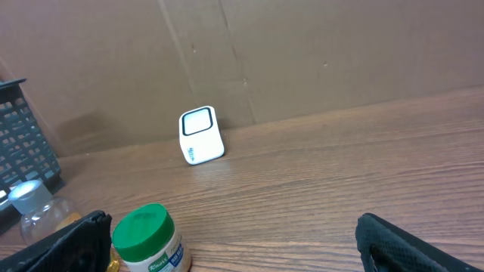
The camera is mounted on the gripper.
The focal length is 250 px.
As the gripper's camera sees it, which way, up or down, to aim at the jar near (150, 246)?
down
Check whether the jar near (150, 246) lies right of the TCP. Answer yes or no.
no
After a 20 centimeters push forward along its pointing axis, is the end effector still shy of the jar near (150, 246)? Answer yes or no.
no
